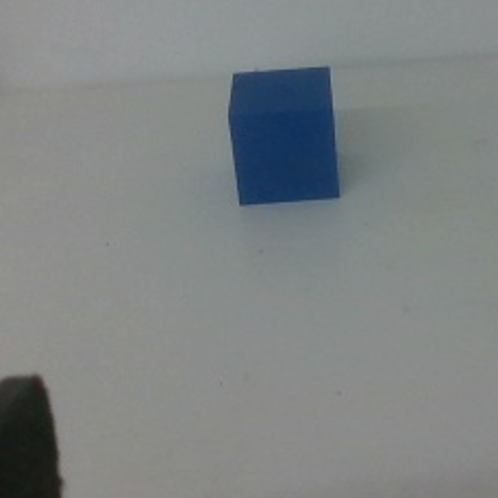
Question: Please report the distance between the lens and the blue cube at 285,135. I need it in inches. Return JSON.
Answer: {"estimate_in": 18.6}

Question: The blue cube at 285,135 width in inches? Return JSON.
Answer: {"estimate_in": 2.0}

